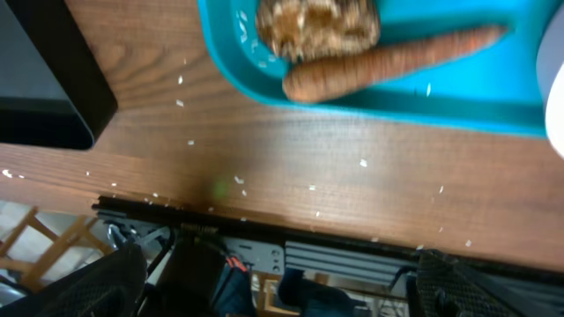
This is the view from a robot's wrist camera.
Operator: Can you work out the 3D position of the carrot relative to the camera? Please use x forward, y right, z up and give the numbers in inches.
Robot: (6.7, 0.9, 1.9)
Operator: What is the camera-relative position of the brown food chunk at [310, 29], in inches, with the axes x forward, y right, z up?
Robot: (6.1, 0.6, 2.8)
